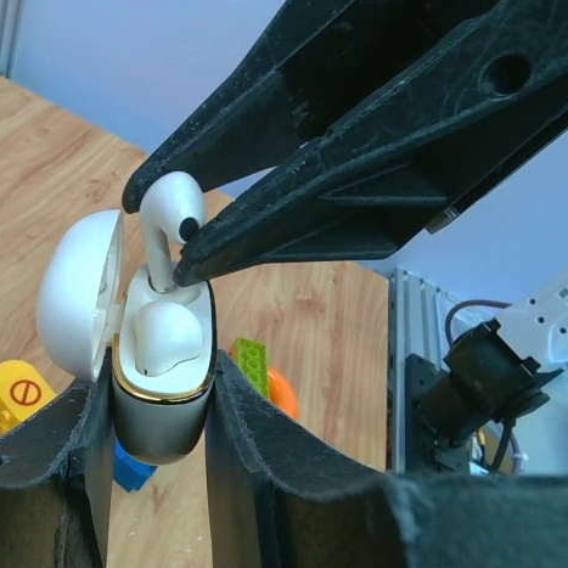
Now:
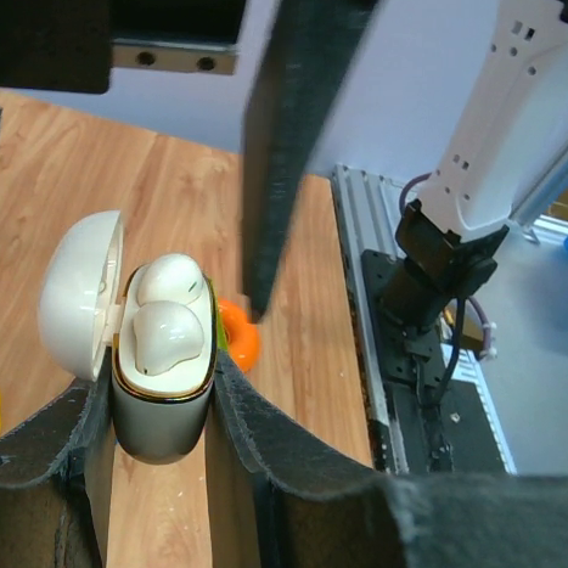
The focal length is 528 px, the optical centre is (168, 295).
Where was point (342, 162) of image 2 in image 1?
[403, 266]
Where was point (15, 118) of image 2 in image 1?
[114, 159]
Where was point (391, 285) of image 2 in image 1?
[431, 393]
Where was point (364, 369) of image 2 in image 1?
[391, 466]
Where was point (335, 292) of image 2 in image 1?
[375, 387]
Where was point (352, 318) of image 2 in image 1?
[387, 415]
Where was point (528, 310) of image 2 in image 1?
[561, 451]
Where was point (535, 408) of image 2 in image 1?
hidden
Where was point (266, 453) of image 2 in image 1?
on the gripper
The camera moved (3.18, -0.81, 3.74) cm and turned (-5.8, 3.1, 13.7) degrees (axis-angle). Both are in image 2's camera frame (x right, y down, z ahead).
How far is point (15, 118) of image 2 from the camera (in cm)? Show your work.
Same point in image 1: (114, 159)
Lens distortion: small
Corrected for the turn = (114, 159) rotated by (5.8, -3.1, -13.7) degrees = (45, 120)
Disparity in x = 45 - 15 = 30 px
Pixels from centre = 45 - 168 = -123 px
Depth = (focal length * move right - pixels from centre * move ahead) / disparity = (528 * 3.18 - (-123) * 3.74) / 30 = (1679.04 - (-460.02)) / 30 = 2139.06 / 30 = 71.3 cm
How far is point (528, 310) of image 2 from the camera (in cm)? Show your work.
Same point in image 1: (561, 451)
Lens distortion: too large to triangulate
Depth by eye: about 65.0 cm
